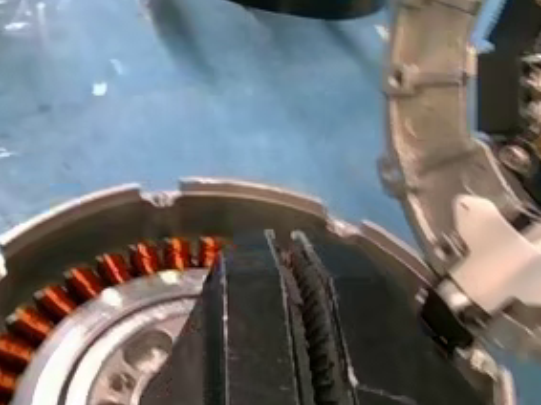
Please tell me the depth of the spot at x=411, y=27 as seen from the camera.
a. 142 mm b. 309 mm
a.
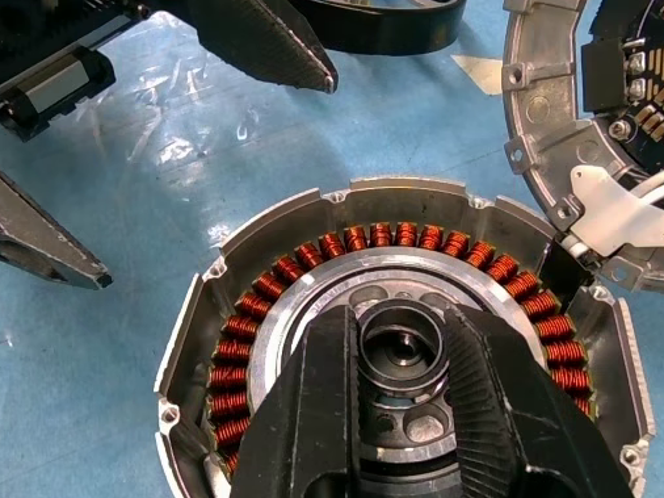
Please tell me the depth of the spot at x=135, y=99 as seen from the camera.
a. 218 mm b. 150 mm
a.
